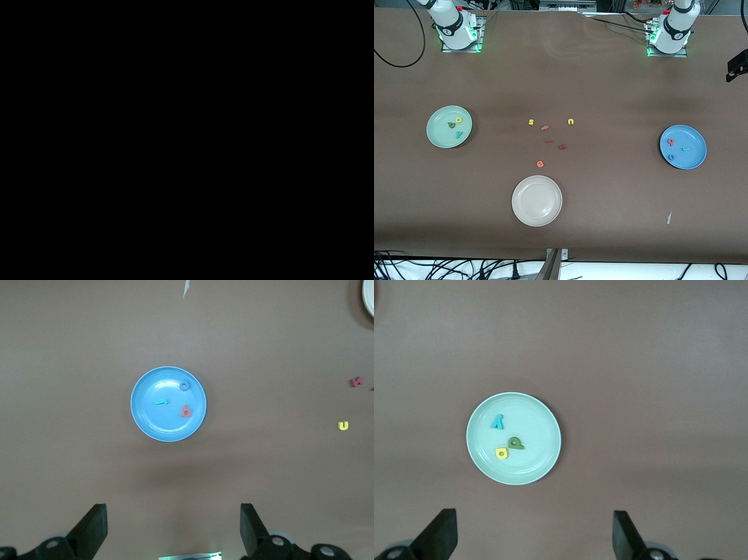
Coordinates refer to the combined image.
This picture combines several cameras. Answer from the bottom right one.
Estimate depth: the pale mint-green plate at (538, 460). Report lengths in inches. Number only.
22.6
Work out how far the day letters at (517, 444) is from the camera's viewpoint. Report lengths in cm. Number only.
56.6
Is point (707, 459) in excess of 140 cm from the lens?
No
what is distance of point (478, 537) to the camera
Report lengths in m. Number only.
0.624
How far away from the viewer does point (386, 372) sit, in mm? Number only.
559
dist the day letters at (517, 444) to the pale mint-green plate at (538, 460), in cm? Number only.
5.9
